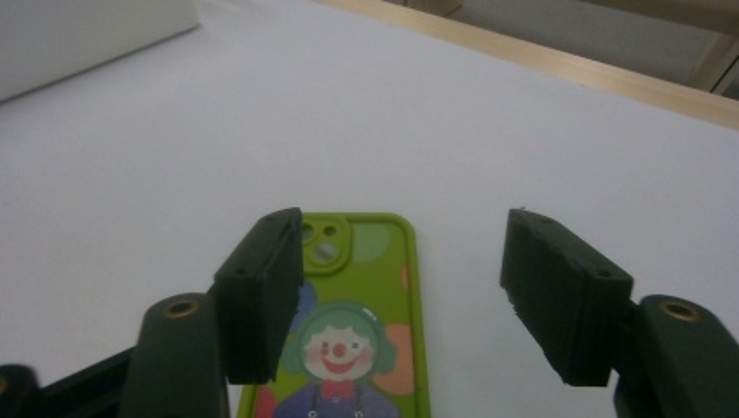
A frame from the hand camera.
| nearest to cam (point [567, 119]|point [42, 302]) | point [42, 302] |
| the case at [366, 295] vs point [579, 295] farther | the case at [366, 295] |
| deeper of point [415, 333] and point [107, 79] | point [107, 79] |
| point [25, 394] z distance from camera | 56 mm |
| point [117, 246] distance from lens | 213 mm |
